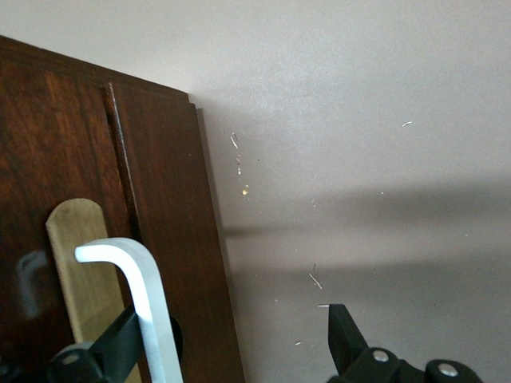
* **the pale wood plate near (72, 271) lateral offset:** left by 0.071 m
